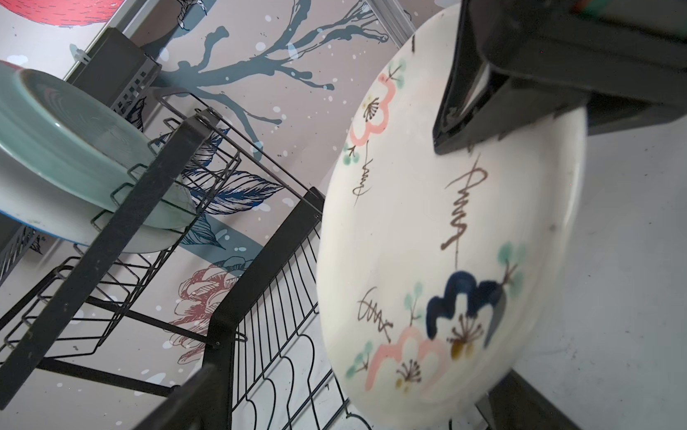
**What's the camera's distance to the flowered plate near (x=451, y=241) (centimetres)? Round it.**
I'd estimate 12 cm.

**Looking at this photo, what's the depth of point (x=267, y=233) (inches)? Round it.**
Maybe 26 in.

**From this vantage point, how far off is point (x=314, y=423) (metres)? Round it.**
0.28 m or so.

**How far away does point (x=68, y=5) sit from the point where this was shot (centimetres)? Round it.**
Point (x=68, y=5) sits about 45 cm away.

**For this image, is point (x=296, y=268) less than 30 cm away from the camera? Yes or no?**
No.

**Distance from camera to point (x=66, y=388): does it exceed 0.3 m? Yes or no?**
Yes.

